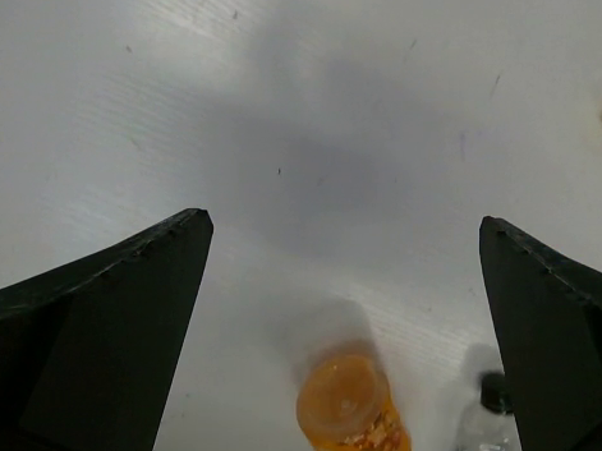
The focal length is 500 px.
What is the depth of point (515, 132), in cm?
34.9
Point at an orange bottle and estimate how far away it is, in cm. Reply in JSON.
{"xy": [349, 418], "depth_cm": 30.8}
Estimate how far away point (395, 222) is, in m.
0.349
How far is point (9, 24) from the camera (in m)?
0.279
